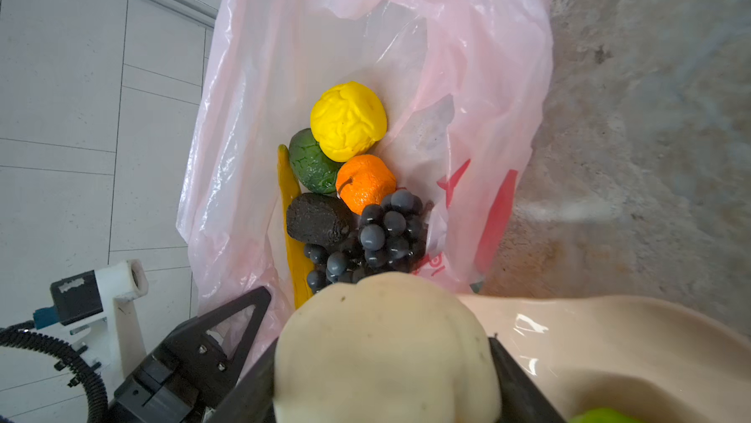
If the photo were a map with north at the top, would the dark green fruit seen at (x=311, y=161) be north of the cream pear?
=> Yes.
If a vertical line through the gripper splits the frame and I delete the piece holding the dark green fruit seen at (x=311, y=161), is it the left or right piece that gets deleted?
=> Left.
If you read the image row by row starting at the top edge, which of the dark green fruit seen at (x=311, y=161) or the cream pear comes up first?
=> The dark green fruit.
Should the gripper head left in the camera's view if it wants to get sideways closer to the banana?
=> Yes.
